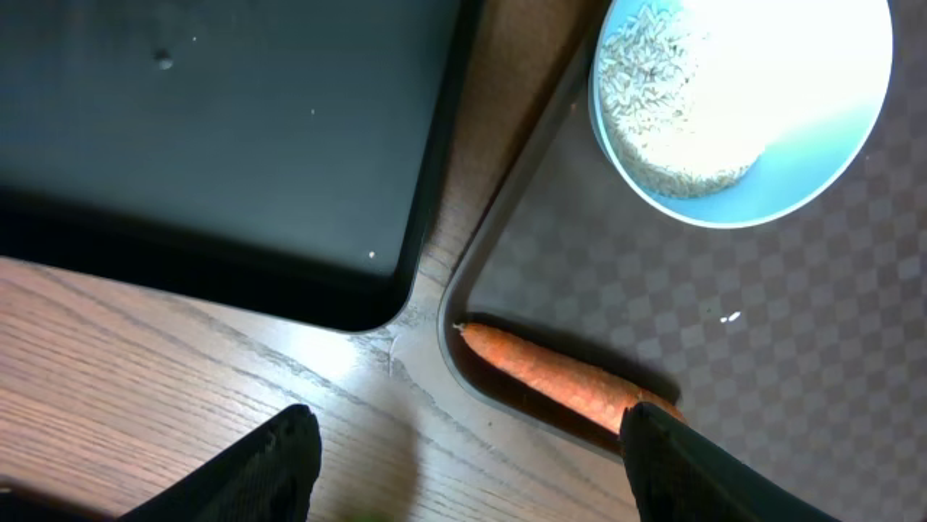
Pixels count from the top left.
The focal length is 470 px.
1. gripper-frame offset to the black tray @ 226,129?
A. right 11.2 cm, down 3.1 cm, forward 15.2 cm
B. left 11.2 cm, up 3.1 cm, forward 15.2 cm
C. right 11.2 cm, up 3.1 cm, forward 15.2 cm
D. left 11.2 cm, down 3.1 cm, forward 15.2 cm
B
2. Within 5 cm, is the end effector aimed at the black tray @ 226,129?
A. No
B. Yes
A
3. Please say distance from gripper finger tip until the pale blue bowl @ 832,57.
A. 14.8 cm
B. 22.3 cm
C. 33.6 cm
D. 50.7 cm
B
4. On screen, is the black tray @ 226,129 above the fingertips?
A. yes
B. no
A
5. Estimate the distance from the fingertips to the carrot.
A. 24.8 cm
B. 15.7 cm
B
